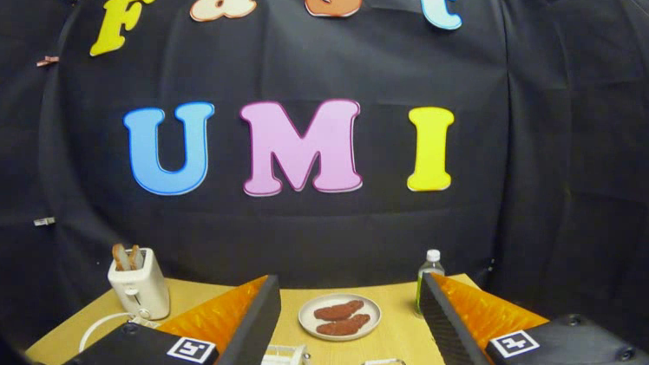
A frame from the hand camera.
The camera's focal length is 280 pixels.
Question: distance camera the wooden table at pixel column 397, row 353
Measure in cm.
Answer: 47.9 cm

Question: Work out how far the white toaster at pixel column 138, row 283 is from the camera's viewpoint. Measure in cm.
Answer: 52.0 cm

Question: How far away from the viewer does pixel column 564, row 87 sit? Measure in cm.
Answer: 62.4 cm

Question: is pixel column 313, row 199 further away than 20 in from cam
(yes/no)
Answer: yes

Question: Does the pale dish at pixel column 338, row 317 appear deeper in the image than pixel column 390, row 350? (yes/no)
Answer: yes

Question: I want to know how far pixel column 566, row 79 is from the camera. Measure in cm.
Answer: 61.1 cm

